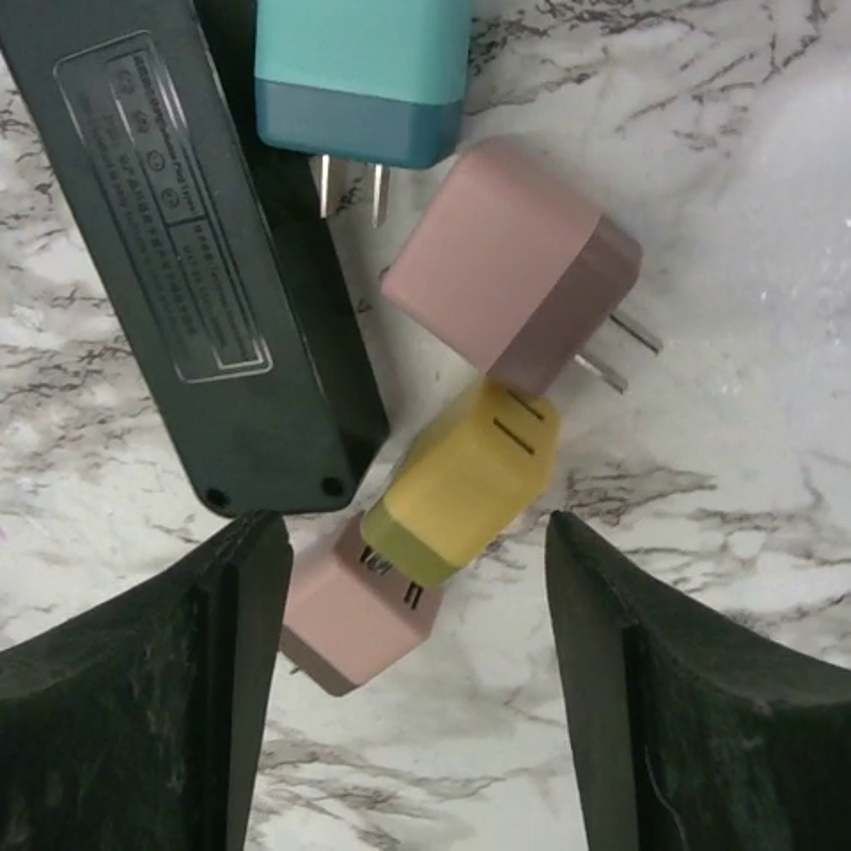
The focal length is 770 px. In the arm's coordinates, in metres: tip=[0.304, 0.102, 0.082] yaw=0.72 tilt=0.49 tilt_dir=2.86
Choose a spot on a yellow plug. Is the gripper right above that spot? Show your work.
Yellow plug: at (465, 483)
Spot straight below the gripper: (455, 454)
Gap right in the image ≈ 0.002 m
Gap up in the image ≈ -0.007 m
Image right, in the arm's axes = (cos(yaw), sin(yaw)) = (cos(0.72), sin(0.72)) = (0.752, 0.659)
Image up, in the arm's axes = (-sin(yaw), cos(yaw)) = (-0.659, 0.752)
Move = gap right · image right + gap up · image up = 0.002 · (0.752, 0.659) + (-0.007) · (-0.659, 0.752) = (0.006, -0.004) m
Target = tip + move = (0.304, 0.102) + (0.006, -0.004) = (0.310, 0.098) m
Distance to move = √(0.006² + (-0.004)²) = 0.007 m
Lined up (within 0.02 m)? 0.007 < 0.02, so yes
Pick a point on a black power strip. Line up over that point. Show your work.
Black power strip: at (199, 266)
Spot straight below the gripper: (455, 454)
Gap right in the image ≈ -0.063 m
Gap up in the image ≈ 0.038 m
Image right, in the arm's axes = (cos(yaw), sin(yaw)) = (cos(0.72), sin(0.72)) = (0.752, 0.659)
Image up, in the arm's axes = (-sin(yaw), cos(yaw)) = (-0.659, 0.752)
Move = gap right · image right + gap up · image up = -0.063 · (0.752, 0.659) + 0.038 · (-0.659, 0.752) = (-0.072, -0.013) m
Target = tip + move = (0.304, 0.102) + (-0.072, -0.013) = (0.232, 0.089) m
Distance to move = √((-0.072)² + (-0.013)²) = 0.073 m
Already lined up (within 0.02 m)? 0.073 ≥ 0.02, so no
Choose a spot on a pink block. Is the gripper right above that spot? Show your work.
Pink block: at (350, 612)
Spot straight below the gripper: (455, 454)
Gap right in the image ≈ -0.036 m
Gap up in the image ≈ -0.065 m
Image right, in the arm's axes = (cos(yaw), sin(yaw)) = (cos(0.72), sin(0.72)) = (0.752, 0.659)
Image up, in the arm's axes = (-sin(yaw), cos(yaw)) = (-0.659, 0.752)
Move = gap right · image right + gap up · image up = -0.036 · (0.752, 0.659) + (-0.065) · (-0.659, 0.752) = (0.016, -0.073) m
Target = tip + move = (0.304, 0.102) + (0.016, -0.073) = (0.320, 0.029) m
Distance to move = √(0.016² + (-0.073)²) = 0.075 m
Lined up (within 0.02 m)? 0.075 ≥ 0.02, so no
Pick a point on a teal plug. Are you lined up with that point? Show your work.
Teal plug: at (359, 71)
Spot straight below the gripper: (455, 454)
Gap right in the image ≈ -0.022 m
Gap up in the image ≈ 0.079 m
Image right, in the arm's axes = (cos(yaw), sin(yaw)) = (cos(0.72), sin(0.72)) = (0.752, 0.659)
Image up, in the arm's axes = (-sin(yaw), cos(yaw)) = (-0.659, 0.752)
Move = gap right · image right + gap up · image up = -0.022 · (0.752, 0.659) + 0.079 · (-0.659, 0.752) = (-0.069, 0.045) m
Target = tip + move = (0.304, 0.102) + (-0.069, 0.045) = (0.235, 0.147) m
Distance to move = √((-0.069)² + 0.045²) = 0.082 m
Lined up (within 0.02 m)? 0.082 ≥ 0.02, so no
